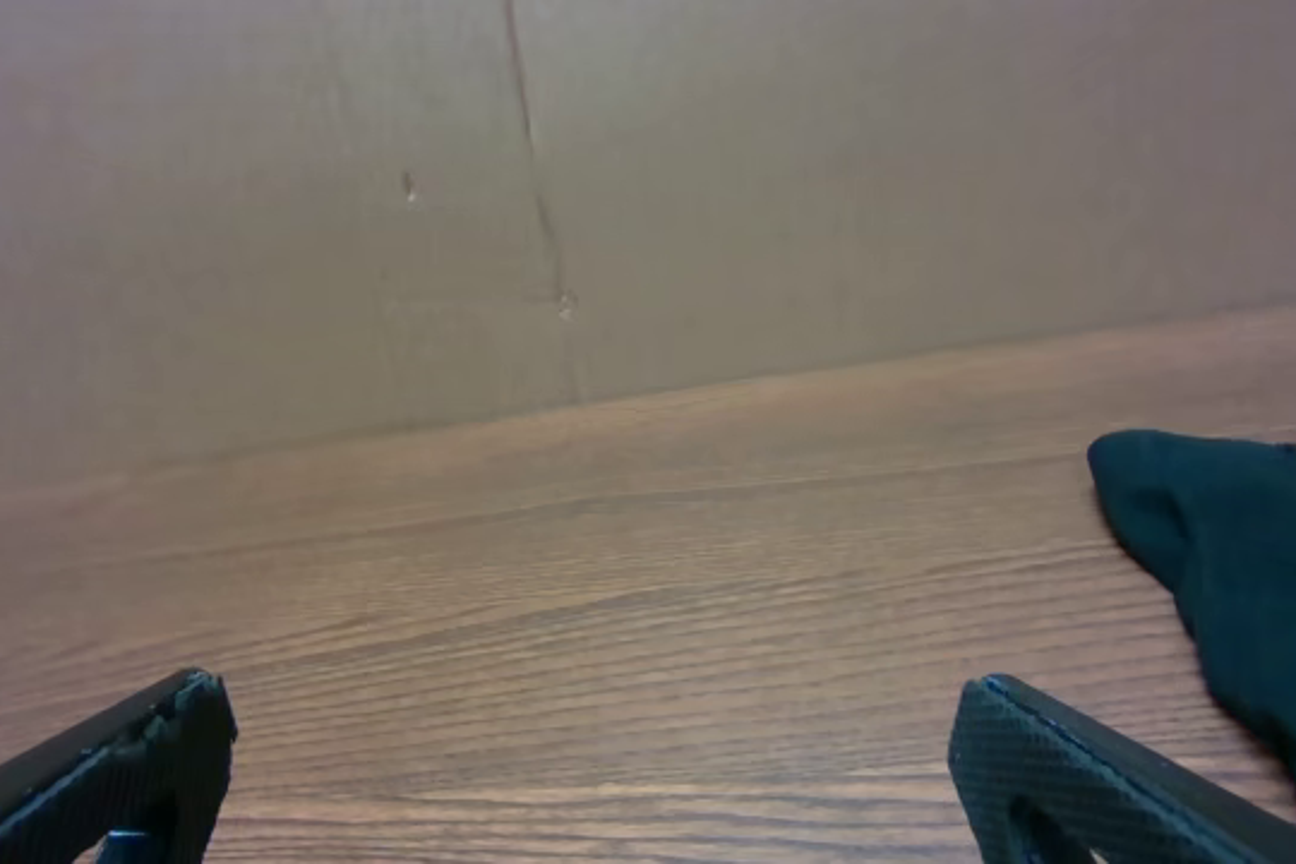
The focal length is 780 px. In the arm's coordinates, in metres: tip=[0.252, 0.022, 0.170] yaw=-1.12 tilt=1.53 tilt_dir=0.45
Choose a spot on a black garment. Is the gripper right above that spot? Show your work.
Black garment: pixel (1234, 514)
Spot straight below the gripper: below the image
Gap right in the image ≈ 0.245 m
Gap up in the image ≈ 0.207 m
Image right, in the arm's axes = (cos(yaw), sin(yaw)) = (cos(-1.12), sin(-1.12)) = (0.436, -0.900)
Image up, in the arm's axes = (-sin(yaw), cos(yaw)) = (0.900, 0.436)
Move = gap right × image right + gap up × image up = 0.245 × (0.436, -0.900) + 0.207 × (0.900, 0.436) = (0.293, -0.130) m
Target = tip + move = (0.252, 0.022) + (0.293, -0.130) = (0.545, -0.108) m
Distance to move = √(0.293² + (-0.130)²) = 0.321 m
Lined up (within 0.02 m)? 0.321 ≥ 0.02, so no
